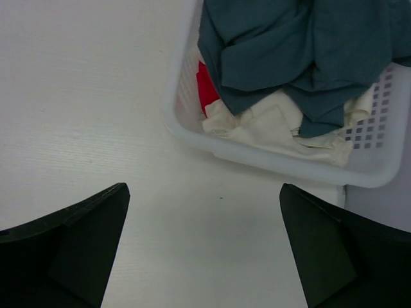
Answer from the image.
Q1. Am I to the right of the slate-blue t-shirt at (302, 45), meaning I should slide left? Answer yes or no.
A1. no

Q2. Give the horizontal offset in the image from the fingertips to the white garment at (269, 125). Reply in plain English.
A2. The side offset from the fingertips to the white garment at (269, 125) works out to 8.0 centimetres to the right.

Q3. How far would my fingertips travel in a straight line to get to the white basket at (269, 157)? Reply in plain English.
A3. The gap between the jaw tips and the white basket at (269, 157) is about 12.3 centimetres.

Q4. Along the approach axis only, how far from the fingertips to the white garment at (269, 125)? Reply in plain English.
A4. Along where the gripper points, the separation between its tips and the white garment at (269, 125) is 14.5 centimetres.

Q5. Along the gripper's pointing direction, how far is the fingertip plane from the slate-blue t-shirt at (302, 45)? Reply in plain English.
A5. The gripper's remaining advance to be level with the slate-blue t-shirt at (302, 45) is 18.2 centimetres.

